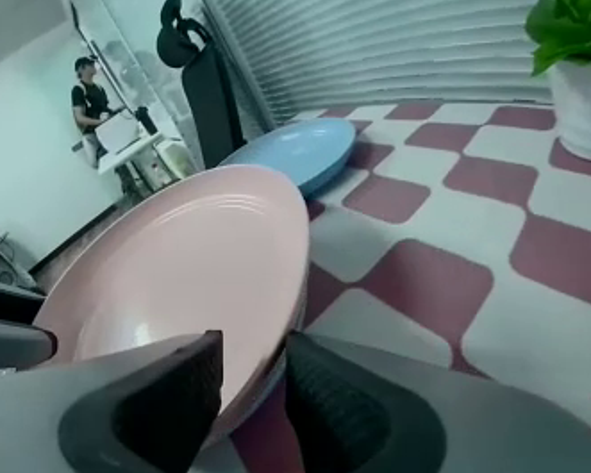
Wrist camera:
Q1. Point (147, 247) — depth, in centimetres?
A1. About 22.8 centimetres

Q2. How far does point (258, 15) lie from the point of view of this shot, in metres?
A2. About 0.534 metres

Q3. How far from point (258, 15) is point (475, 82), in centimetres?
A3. About 52.3 centimetres

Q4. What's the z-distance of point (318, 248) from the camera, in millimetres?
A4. About 263 millimetres

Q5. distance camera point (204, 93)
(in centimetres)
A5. About 68.8 centimetres

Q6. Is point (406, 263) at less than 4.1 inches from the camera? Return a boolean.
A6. False

